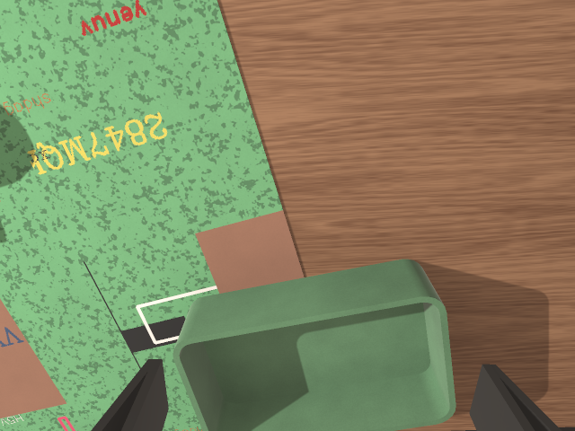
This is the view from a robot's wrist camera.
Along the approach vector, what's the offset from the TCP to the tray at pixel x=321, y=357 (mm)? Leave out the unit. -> 109
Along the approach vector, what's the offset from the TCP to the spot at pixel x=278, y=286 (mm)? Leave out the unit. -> 109
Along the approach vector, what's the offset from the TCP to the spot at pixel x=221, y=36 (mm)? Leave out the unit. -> 117
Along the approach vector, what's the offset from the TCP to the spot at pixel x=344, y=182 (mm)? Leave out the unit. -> 116
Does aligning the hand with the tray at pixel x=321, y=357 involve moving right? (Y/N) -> Y
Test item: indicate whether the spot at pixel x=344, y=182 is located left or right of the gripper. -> right
